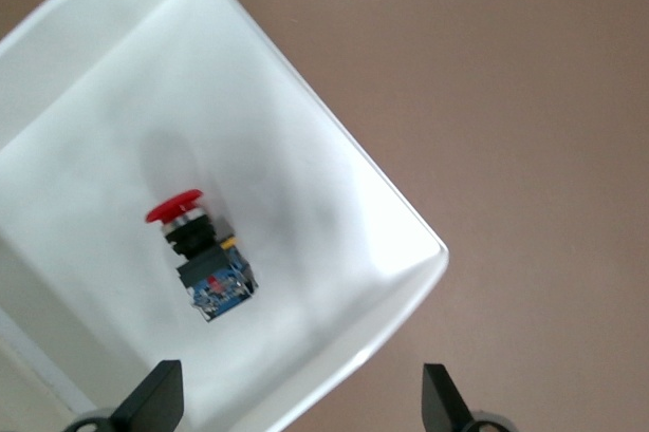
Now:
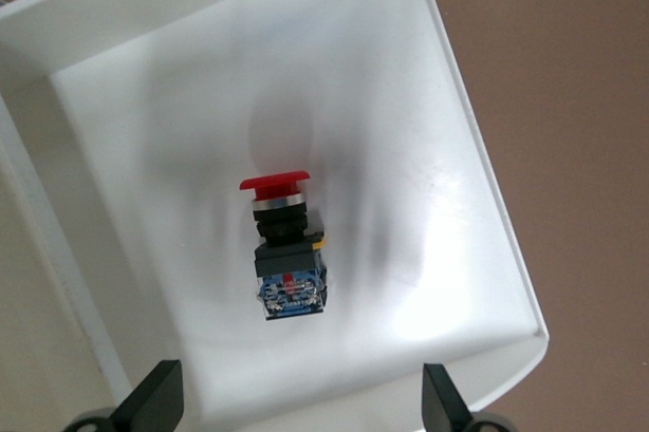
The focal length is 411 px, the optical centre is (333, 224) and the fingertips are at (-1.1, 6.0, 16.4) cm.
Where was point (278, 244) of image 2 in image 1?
[193, 255]
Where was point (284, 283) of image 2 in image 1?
[210, 285]
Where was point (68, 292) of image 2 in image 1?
[20, 354]
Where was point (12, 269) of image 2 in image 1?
out of view
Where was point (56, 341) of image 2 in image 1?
[28, 402]
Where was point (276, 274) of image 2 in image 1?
[201, 280]
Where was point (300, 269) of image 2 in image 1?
[219, 269]
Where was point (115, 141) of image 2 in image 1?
[33, 222]
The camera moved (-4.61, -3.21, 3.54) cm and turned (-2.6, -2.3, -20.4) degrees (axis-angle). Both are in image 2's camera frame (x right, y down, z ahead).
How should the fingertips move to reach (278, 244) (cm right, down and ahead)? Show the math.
In image 1: (193, 255)
Lens distortion: small
Without the rotation = (193, 255) rotated by (2.6, 2.3, 20.4) degrees = (212, 189)
Parallax in x = 212 - 278 = -66 px
Pixels from centre = 212 - 333 = -121 px
Depth = (focal length · move right - pixels from centre · move ahead) / parallax = (411 · (-4.61) - (-121) · 3.54) / (-66) = (-1894.71 - (-428.34)) / (-66) = -1466.37 / (-66) = 22.2 cm
Right of the camera = (x - centre x) · depth / focal length = (278 - 333) · 22.2 / 411 = -3.0 cm
Down from the camera = (y - centre y) · depth / focal length = (244 - 224) · 22.2 / 411 = 1.1 cm
Offset = (right, down, depth) - fingertips = (-3.0, 1.1, 22.2) - (-1.1, 6.0, 16.4) = (-1.9, -4.9, 5.8) cm
Between the fingers? no
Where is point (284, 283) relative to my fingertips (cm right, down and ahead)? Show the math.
In image 1: (210, 285)
Lens distortion: small
Without the rotation = (210, 285) rotated by (2.6, 2.3, 20.4) degrees = (218, 223)
Parallax in x = 218 - 284 = -66 px
Pixels from centre = 218 - 333 = -115 px
Depth = (focal length · move right - pixels from centre · move ahead) / parallax = (411 · (-4.61) - (-115) · 3.54) / (-66) = (-1894.71 - (-407.1)) / (-66) = -1487.61 / (-66) = 22.5 cm
Right of the camera = (x - centre x) · depth / focal length = (284 - 333) · 22.5 / 411 = -2.7 cm
Down from the camera = (y - centre y) · depth / focal length = (283 - 224) · 22.5 / 411 = 3.2 cm
Offset = (right, down, depth) - fingertips = (-2.7, 3.2, 22.5) - (-1.1, 6.0, 16.4) = (-1.6, -2.8, 6.1) cm
Between the fingers? no
